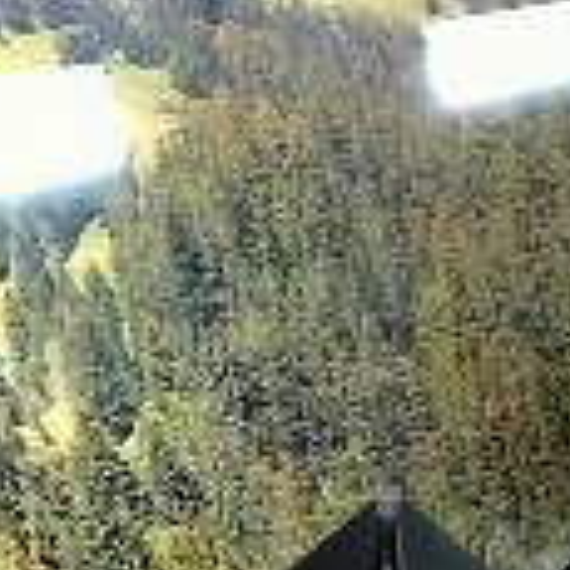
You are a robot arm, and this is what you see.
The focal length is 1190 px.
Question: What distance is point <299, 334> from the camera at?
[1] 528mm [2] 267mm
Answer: 1

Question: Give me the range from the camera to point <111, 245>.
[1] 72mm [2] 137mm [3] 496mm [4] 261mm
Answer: 3

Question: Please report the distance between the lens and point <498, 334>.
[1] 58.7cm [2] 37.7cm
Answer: 1

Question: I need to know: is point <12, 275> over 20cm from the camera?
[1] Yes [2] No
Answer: 1

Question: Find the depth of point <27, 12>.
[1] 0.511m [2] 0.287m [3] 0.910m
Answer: 1

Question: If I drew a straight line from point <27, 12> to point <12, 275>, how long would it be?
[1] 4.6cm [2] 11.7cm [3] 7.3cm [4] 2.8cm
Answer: 2

